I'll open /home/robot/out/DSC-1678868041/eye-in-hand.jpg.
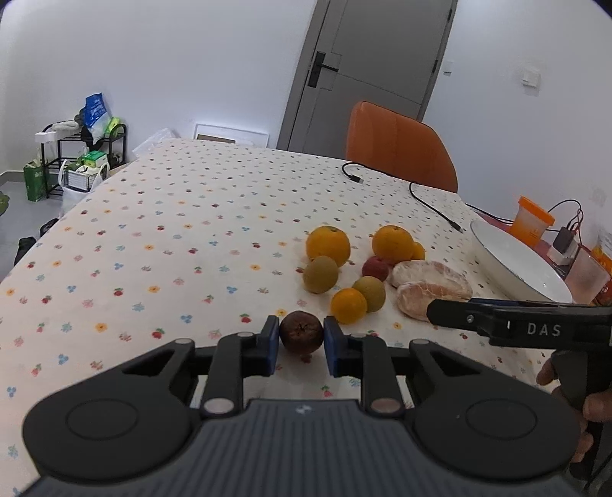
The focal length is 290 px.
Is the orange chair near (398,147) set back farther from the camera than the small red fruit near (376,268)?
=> yes
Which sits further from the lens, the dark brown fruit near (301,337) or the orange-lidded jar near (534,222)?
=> the orange-lidded jar
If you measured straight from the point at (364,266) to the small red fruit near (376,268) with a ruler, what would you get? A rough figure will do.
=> roughly 0.01 meters
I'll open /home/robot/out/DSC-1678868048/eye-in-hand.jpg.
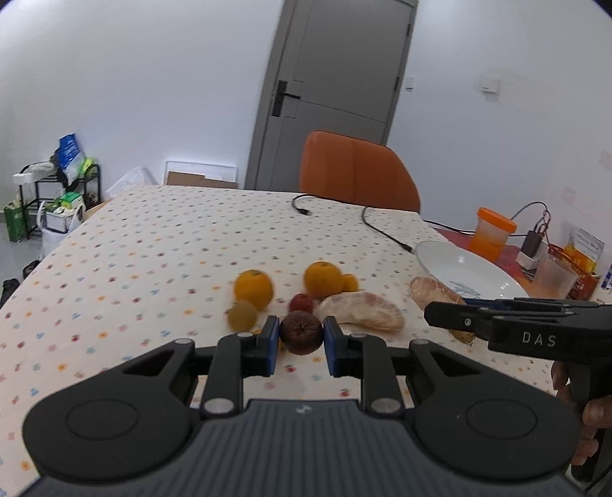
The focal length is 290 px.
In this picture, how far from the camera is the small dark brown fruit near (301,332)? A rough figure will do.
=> roughly 0.14 meters
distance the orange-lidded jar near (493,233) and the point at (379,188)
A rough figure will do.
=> roughly 0.43 meters
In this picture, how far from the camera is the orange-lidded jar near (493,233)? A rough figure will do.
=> roughly 0.53 meters
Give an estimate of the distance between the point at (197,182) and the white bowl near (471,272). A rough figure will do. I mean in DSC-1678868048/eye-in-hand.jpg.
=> roughly 1.62 meters
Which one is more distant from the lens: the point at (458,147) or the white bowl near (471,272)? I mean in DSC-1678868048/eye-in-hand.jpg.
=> the point at (458,147)
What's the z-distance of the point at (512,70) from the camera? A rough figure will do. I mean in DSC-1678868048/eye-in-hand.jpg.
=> roughly 0.78 meters
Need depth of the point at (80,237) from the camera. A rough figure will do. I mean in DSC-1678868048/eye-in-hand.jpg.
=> roughly 0.29 meters
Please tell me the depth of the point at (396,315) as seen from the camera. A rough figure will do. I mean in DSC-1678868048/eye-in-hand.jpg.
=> roughly 0.27 meters
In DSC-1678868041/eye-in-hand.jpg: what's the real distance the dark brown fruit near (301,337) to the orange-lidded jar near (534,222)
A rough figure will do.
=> roughly 0.62 meters
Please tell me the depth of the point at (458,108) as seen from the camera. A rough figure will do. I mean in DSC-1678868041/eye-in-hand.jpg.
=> roughly 1.33 meters
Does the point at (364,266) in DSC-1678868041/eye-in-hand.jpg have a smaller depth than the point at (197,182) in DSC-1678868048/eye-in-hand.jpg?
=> yes
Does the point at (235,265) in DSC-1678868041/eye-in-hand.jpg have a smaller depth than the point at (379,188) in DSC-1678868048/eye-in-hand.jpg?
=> yes
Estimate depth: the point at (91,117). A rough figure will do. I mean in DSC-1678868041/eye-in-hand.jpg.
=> roughly 1.18 meters
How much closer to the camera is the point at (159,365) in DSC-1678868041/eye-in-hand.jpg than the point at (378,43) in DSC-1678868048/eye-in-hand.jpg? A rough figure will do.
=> 1.40 meters
